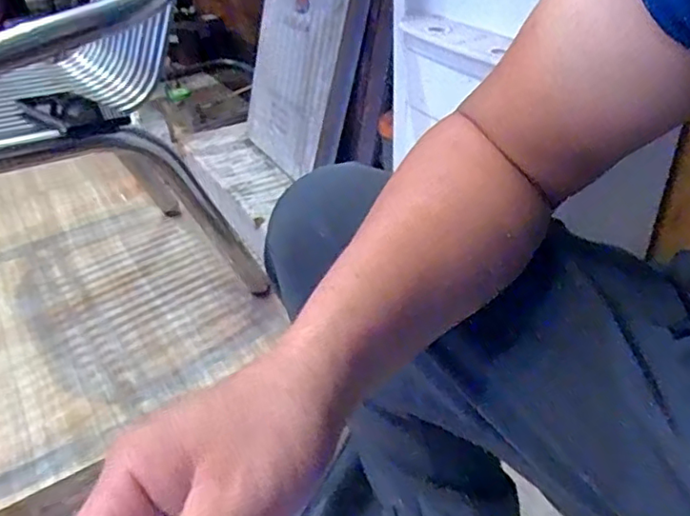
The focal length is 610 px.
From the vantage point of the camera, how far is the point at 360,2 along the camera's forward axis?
1.042 meters

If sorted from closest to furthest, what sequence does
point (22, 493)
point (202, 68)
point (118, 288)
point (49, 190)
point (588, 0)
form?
point (588, 0) → point (22, 493) → point (118, 288) → point (49, 190) → point (202, 68)

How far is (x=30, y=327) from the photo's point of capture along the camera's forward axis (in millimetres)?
1031

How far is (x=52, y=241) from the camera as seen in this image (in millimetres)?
1242

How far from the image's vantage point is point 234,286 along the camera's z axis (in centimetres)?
109.4

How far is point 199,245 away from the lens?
1.214 metres

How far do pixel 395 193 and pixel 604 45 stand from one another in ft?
0.457

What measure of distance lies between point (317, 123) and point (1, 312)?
0.645m

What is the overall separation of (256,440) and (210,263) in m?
0.957

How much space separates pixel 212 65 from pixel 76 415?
4.908ft

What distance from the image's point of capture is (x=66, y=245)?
1.229 metres

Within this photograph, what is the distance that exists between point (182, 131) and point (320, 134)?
53.7 cm

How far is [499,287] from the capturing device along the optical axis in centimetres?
37.2

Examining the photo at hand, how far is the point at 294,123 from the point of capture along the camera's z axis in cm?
122.4

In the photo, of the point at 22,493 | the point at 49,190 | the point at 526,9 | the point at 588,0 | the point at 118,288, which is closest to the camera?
the point at 588,0

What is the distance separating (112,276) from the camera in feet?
3.735

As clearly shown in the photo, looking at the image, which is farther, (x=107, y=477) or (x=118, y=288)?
(x=118, y=288)

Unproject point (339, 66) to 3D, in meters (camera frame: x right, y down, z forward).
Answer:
(-0.009, -0.353, 1.095)

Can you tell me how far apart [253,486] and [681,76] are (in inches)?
10.52

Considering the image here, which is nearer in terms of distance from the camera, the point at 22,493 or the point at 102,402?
the point at 22,493

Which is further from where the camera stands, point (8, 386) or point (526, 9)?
point (8, 386)

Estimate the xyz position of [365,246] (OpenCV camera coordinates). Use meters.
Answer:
(0.011, -0.007, 0.323)

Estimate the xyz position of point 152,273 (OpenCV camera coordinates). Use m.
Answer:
(-0.355, 0.028, 1.145)
